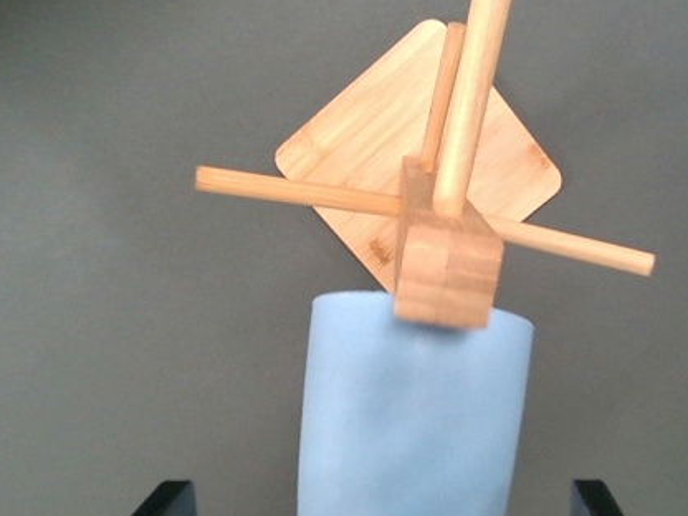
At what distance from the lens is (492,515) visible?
0.19 m

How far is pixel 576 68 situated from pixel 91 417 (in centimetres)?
48.3

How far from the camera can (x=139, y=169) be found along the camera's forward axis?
0.51 m

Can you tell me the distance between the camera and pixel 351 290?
518 millimetres

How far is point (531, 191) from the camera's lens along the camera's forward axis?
1.579 ft

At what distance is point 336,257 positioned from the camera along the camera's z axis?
0.51 meters

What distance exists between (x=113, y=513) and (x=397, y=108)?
424 millimetres

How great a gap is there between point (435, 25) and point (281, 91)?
12.4 cm

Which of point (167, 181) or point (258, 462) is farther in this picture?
point (258, 462)

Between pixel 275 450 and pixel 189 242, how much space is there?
0.19 metres

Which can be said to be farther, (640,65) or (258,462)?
(258,462)

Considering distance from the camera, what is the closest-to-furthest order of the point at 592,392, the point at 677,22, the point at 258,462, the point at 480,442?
the point at 480,442 → the point at 677,22 → the point at 592,392 → the point at 258,462

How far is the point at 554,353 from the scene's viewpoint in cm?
51.4

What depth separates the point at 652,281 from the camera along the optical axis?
495 mm

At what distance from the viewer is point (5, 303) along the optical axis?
0.54 m

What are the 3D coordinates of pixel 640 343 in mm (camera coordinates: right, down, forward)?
(246, 71, 506)

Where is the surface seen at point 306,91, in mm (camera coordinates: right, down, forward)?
(-27, -125, 490)

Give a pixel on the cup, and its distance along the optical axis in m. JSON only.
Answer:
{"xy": [409, 475], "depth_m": 0.181}
